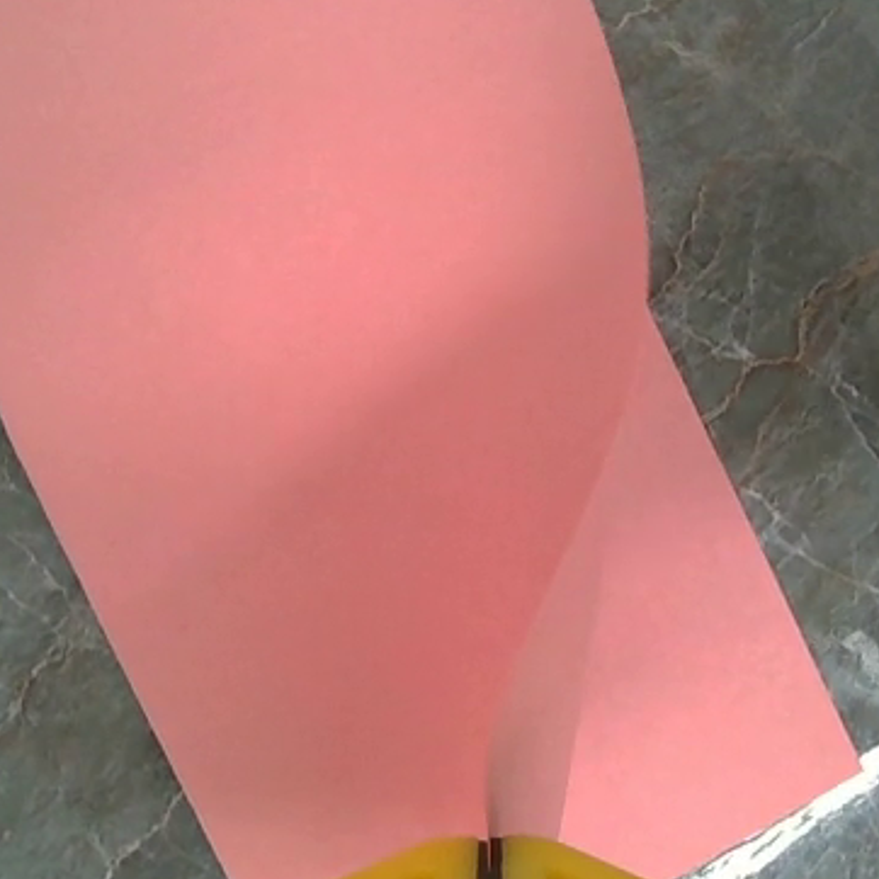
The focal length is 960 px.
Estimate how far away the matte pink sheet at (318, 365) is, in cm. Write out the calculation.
Actual span ~ 10.1 cm
Endpoints: (44, 501), (641, 206)
Span in the image = sqrt((641 - 44)**2 + (501 - 206)**2) = 666 px
Depth = focal length * actual span / span in the image = 960 * 10.1 / 666 = 14.6 cm
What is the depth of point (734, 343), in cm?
15.3
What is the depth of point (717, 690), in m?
0.150
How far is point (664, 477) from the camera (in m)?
0.150
